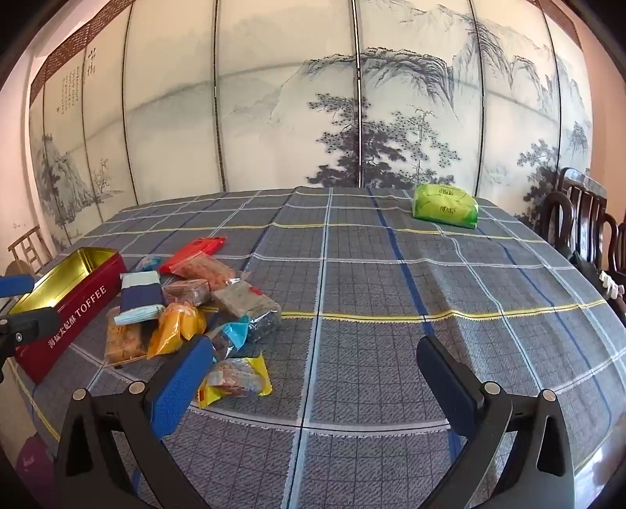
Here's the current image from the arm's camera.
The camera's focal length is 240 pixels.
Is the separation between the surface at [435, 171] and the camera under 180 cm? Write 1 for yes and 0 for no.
1
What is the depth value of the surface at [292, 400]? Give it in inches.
About 6.0 in.
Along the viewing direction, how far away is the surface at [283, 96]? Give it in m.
About 0.644 m.
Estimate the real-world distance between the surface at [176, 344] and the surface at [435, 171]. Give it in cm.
About 89.6 cm.
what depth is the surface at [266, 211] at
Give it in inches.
About 19.8 in.
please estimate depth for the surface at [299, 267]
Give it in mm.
About 306 mm.
